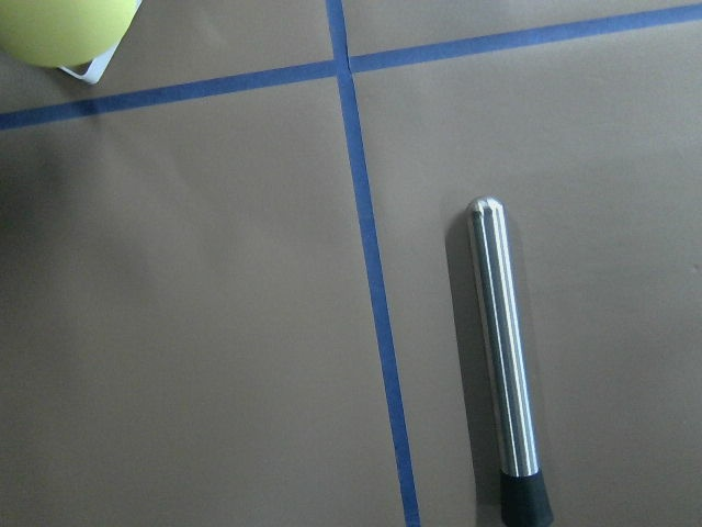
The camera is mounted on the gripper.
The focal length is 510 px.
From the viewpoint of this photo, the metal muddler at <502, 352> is 31.6 cm away.
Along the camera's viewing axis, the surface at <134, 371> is 33.0 cm out.
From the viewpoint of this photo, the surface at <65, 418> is 33.2 cm away.
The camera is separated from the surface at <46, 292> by 32.5 cm.
